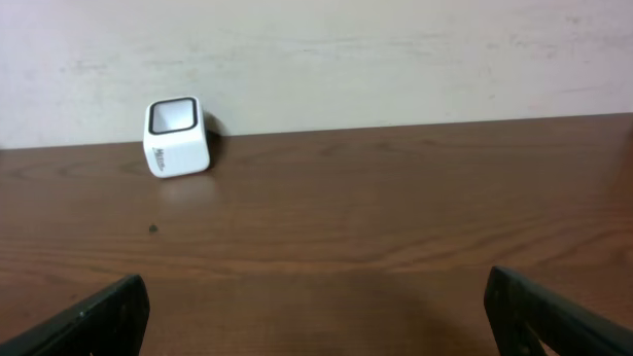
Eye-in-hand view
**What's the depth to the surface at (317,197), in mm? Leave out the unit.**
422

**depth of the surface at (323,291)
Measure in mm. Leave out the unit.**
295

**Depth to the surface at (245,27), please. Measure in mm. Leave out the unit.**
508

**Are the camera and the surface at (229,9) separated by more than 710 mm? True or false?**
False.

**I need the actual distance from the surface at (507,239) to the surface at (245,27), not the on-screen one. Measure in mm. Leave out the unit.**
453

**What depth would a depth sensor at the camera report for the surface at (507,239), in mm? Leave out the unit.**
334

